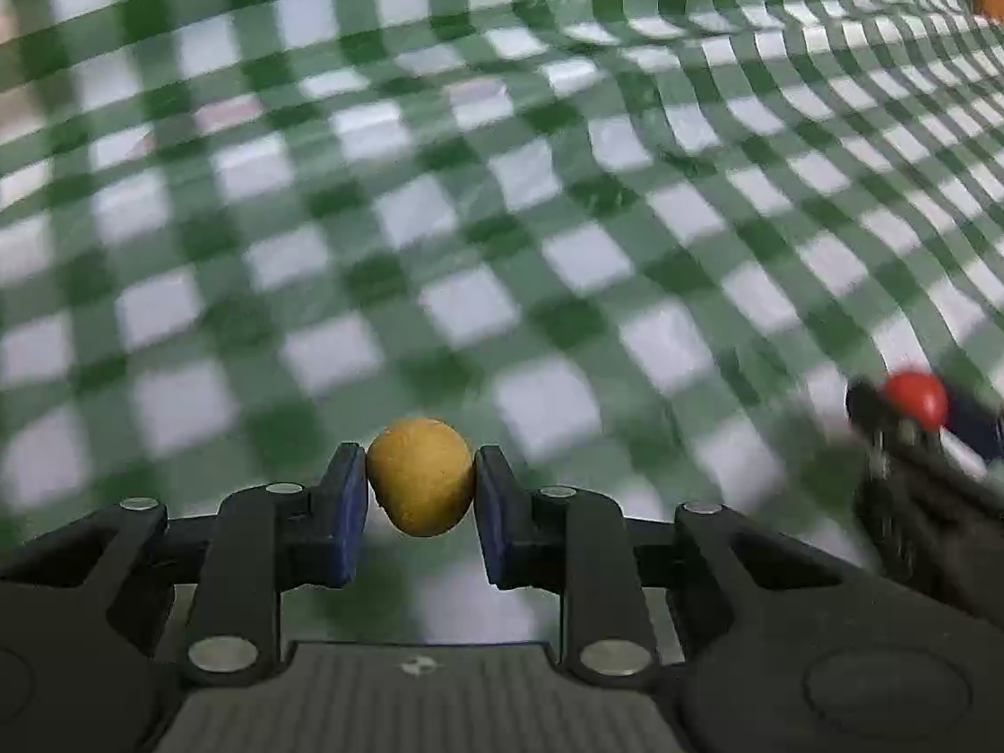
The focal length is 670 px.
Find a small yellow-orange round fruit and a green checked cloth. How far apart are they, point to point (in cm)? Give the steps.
Small yellow-orange round fruit: at (420, 477), depth: about 12.7 cm
Green checked cloth: at (353, 105), depth: about 33.8 cm
Difference across the image: about 14.1 cm
Depth difference = 33.8 - 12.7 = 21.1 cm
Straight-line distance = sqrt(difference across the image^2 + depth difference^2) = sqrt(14.1^2 + 21.1^2) = 25.4 cm
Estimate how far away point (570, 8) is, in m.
0.43
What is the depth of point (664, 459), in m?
0.23
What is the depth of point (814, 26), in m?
0.44
